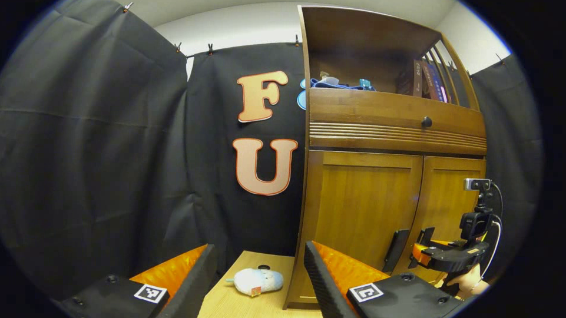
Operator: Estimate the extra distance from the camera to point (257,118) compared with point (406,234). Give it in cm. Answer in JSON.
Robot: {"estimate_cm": 63.2}
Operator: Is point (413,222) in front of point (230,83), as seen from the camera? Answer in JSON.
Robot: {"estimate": true}
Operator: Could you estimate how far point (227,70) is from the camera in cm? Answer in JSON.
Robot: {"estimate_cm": 94.3}
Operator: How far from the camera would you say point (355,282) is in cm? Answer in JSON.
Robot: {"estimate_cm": 7.7}
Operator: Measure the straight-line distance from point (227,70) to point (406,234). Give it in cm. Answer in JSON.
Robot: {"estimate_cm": 114.7}
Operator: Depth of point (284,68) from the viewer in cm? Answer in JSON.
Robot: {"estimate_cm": 93.9}
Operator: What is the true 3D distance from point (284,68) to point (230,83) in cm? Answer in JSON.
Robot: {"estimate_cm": 31.6}
